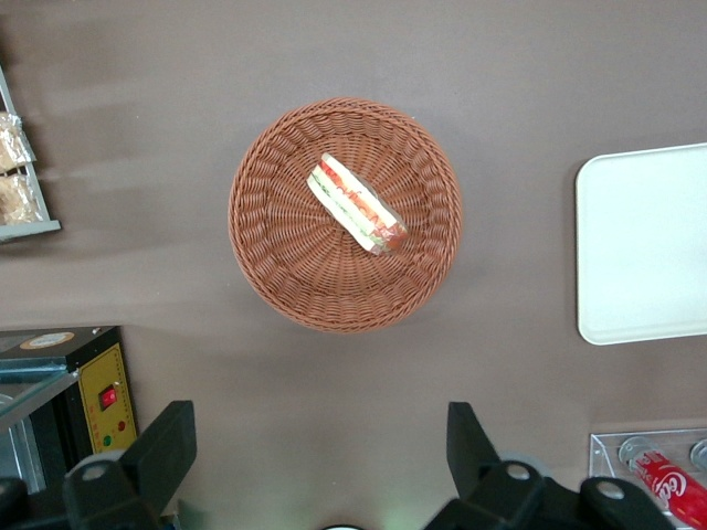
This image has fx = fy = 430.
Query: Estimate how far from the lens the spot at (552, 400) is.
(A) 64 centimeters
(B) 206 centimeters
(C) 115 centimeters
(D) 370 centimeters
Result: A
Query: Estimate how far from the lens the basket wall at (276, 242) is.
(A) 59 centimeters
(B) 119 centimeters
Result: A
Query: Estimate how far from the lens the spot at (499, 106) is.
(A) 56 centimeters
(B) 97 centimeters
Result: A
Query: Estimate how far from the lens the spot at (324, 159) is.
(A) 53 centimeters
(B) 26 centimeters
Result: A
Query: Estimate how far from the lens the spot at (134, 125) is.
(A) 57 centimeters
(B) 112 centimeters
(C) 223 centimeters
Result: A
Query: Estimate how far from the lens the spot at (419, 101) is.
(A) 56 centimeters
(B) 80 centimeters
Result: A
